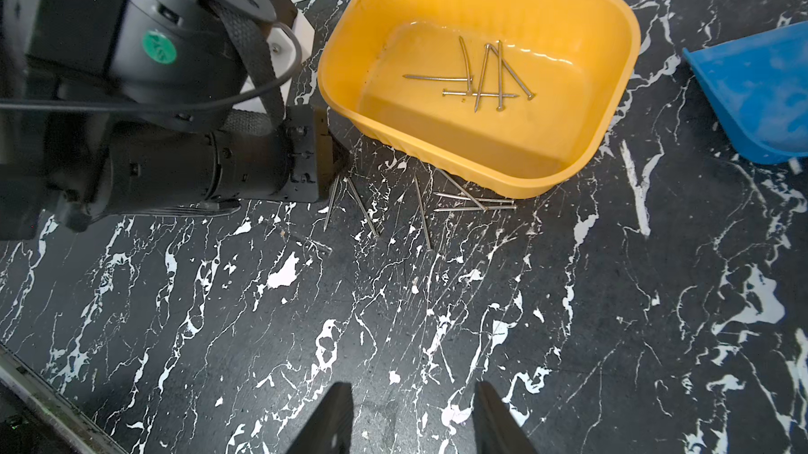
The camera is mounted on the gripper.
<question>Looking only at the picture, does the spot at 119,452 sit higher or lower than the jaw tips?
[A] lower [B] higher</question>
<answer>[A] lower</answer>
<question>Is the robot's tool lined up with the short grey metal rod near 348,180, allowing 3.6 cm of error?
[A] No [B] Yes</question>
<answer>[A] No</answer>
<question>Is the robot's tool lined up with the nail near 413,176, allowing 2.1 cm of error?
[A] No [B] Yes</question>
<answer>[B] Yes</answer>
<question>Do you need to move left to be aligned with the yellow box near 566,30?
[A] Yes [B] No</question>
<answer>[B] No</answer>
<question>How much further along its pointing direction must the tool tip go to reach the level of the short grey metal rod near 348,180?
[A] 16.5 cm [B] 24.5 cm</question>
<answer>[B] 24.5 cm</answer>
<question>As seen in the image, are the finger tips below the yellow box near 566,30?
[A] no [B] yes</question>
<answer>[B] yes</answer>
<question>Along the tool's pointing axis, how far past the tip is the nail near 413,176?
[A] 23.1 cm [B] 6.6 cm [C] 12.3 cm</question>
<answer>[A] 23.1 cm</answer>
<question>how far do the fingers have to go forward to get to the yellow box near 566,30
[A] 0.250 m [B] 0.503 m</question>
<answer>[A] 0.250 m</answer>
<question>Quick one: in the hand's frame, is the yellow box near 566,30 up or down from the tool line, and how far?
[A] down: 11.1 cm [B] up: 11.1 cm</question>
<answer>[B] up: 11.1 cm</answer>
